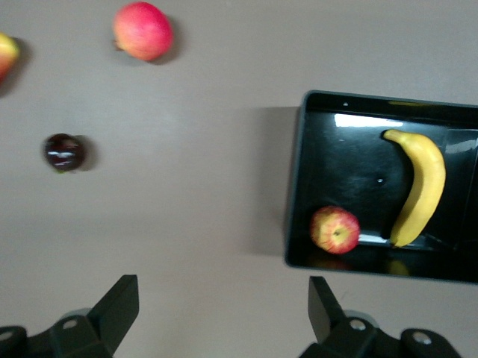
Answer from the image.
(1) If the banana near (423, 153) is tapped gently on its left side as the camera sees it, so it shifts a bit, are the apple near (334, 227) and the banana further apart or closer together afterwards?
[A] closer together
[B] further apart
Solution: B
(2) Between the apple and the banana, which would max() with key set to pixel x return, the apple or the banana?
[A] the banana
[B] the apple
Solution: A
(3) If the robot was trying to centre the pinkish-red round fruit near (142, 27), did its aim overshoot to the right?
[A] yes
[B] no
Solution: A
(4) Turn the image a quarter turn counterclockwise. Which of the apple or the banana would then be further left?
[A] the apple
[B] the banana
Solution: B
(5) If the camera panned right, would the pinkish-red round fruit near (142, 27)'s distance from the centre of the view grow?
[A] yes
[B] no
Solution: A
